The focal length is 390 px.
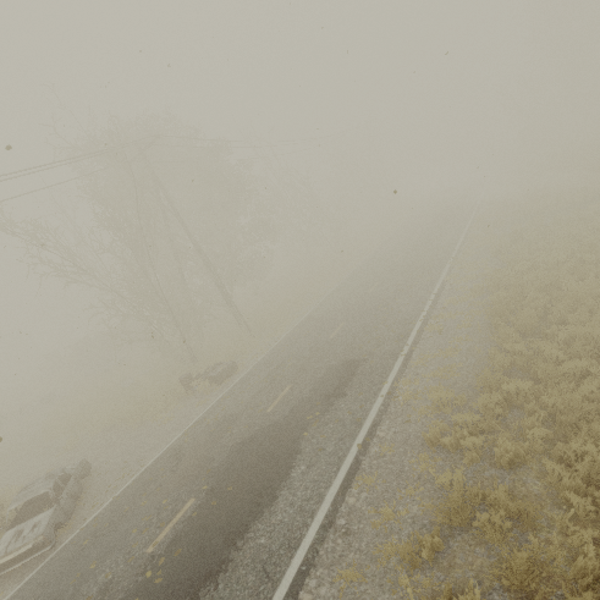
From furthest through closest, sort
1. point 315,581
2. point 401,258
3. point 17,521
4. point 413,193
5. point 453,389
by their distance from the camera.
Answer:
1. point 413,193
2. point 401,258
3. point 17,521
4. point 453,389
5. point 315,581

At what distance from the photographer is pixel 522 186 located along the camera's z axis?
97.5 ft

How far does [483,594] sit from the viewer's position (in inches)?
206

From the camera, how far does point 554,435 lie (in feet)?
24.4

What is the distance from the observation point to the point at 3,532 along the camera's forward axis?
12.0 m

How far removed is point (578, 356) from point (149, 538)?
419 inches

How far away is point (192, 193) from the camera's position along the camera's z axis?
28.0 metres

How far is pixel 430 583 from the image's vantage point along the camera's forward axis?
5.61 m

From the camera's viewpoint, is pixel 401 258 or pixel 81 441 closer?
pixel 81 441

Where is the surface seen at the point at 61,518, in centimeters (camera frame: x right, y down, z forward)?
(-696, 639, 1089)

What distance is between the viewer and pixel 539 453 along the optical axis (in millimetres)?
7123

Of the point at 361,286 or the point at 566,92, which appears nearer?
the point at 361,286

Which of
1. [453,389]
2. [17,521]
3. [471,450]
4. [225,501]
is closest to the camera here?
[471,450]

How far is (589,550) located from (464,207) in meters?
30.5

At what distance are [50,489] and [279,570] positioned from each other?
8.65 metres

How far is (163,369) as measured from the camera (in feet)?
75.0

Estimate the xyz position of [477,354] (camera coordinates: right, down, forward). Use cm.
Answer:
(487, 154, 1097)

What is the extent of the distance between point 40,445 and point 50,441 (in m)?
0.66

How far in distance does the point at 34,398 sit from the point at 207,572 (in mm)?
33803

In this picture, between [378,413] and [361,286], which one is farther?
[361,286]

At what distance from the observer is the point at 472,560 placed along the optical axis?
5.71 metres

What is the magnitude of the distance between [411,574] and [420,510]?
3.71 ft
